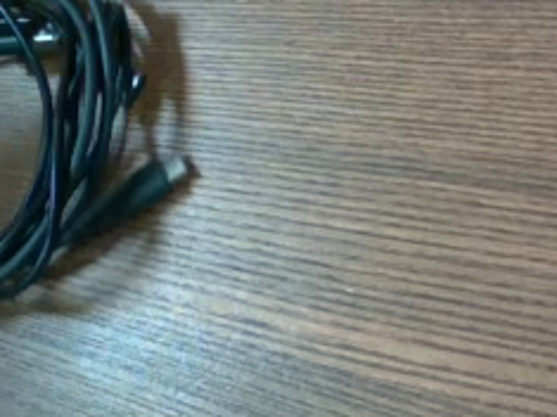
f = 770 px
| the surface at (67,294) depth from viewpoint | 0.235 m |
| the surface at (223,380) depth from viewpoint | 0.210 m |
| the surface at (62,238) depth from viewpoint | 0.228 m |
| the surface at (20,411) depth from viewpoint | 0.230 m |
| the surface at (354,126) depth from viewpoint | 0.217 m |
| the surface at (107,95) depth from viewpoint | 0.229 m |
